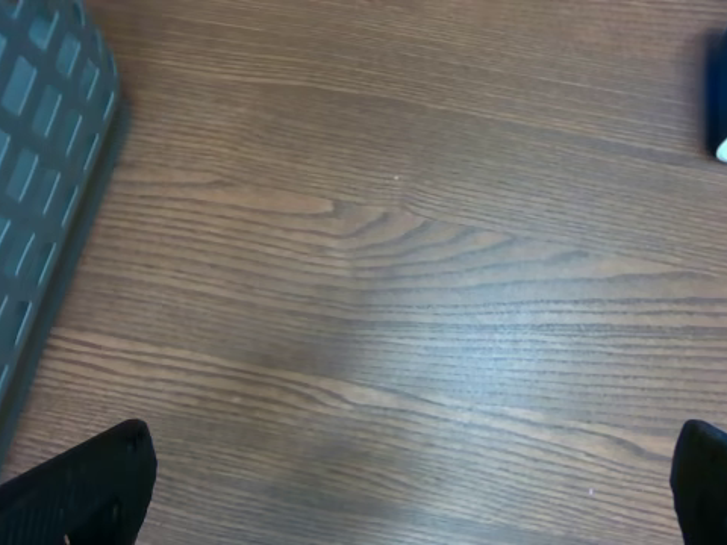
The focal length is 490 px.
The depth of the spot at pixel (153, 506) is 12.4 inches.
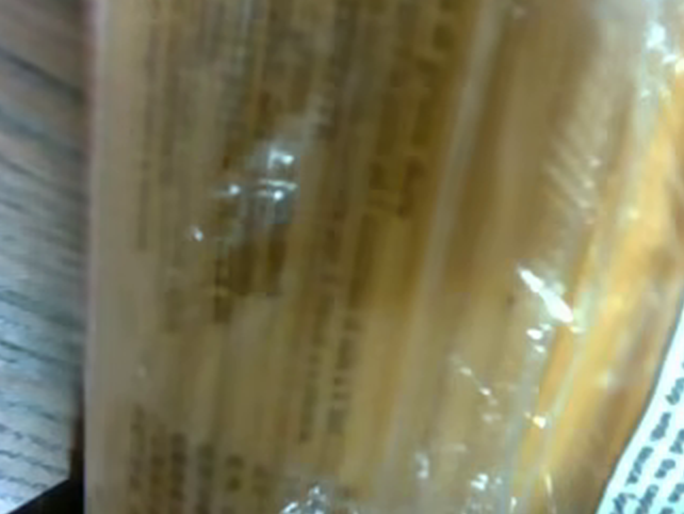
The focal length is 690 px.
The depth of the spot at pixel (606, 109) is 2.6 inches.
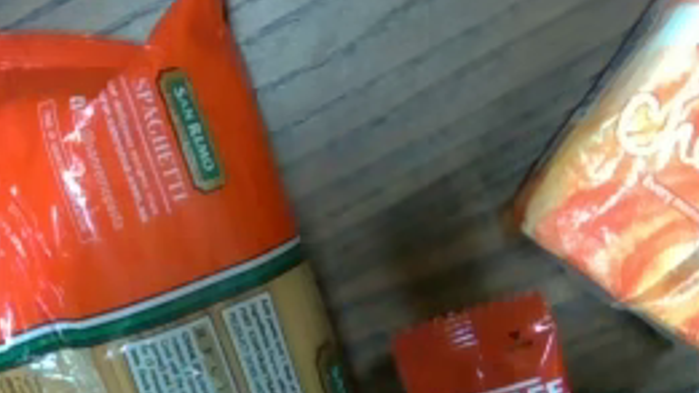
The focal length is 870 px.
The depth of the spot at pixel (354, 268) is 8.2 inches.
